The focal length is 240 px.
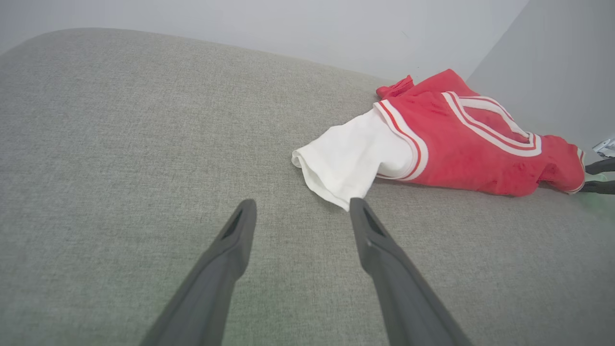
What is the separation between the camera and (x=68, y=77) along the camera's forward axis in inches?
9.39

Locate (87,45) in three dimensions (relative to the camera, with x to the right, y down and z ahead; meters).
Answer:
(-0.271, -0.148, 0.282)

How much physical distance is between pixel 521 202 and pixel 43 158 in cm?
46.1

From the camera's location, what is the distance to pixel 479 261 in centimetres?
20.3

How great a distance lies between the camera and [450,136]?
0.225 m

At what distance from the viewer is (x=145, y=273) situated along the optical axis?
0.469 feet

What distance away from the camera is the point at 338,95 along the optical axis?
1.028 feet

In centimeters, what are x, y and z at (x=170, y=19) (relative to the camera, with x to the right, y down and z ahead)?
(-27.0, -28.9, 46.2)

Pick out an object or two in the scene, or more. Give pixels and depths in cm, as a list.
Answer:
- pale wall [288, 29]: 51.6 cm
- garment [456, 143]: 22.3 cm

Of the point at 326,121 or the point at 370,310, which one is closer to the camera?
the point at 370,310

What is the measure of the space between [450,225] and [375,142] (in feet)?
0.349

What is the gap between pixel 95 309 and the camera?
0.418 ft

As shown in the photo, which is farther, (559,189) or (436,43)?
(436,43)

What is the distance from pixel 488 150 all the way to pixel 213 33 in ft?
1.740

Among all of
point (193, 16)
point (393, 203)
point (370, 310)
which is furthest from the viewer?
point (193, 16)

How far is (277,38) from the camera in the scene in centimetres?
52.9

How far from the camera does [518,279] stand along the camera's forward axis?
8.02 inches

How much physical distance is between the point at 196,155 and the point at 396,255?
0.179m
